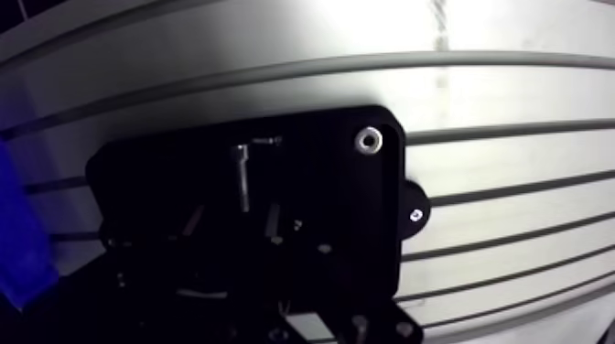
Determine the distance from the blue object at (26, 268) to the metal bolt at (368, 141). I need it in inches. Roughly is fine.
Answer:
11
